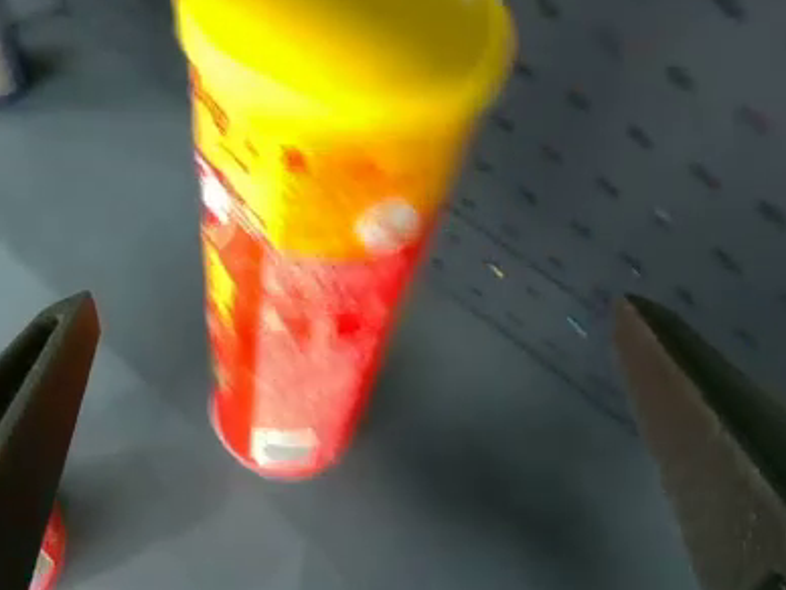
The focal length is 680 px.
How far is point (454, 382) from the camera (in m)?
0.351
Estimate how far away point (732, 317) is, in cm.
28.9
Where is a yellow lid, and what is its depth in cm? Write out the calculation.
Pixel: (347, 47)
Edge pixels: (185, 49), (513, 49)
Size in the image = 513 - 185 = 328 px
Physical size ~ 7.2 cm
Depth = focal length * physical size / size in the image = 680 * 7.2 / 328 = 14.9 cm
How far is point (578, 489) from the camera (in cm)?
32.6
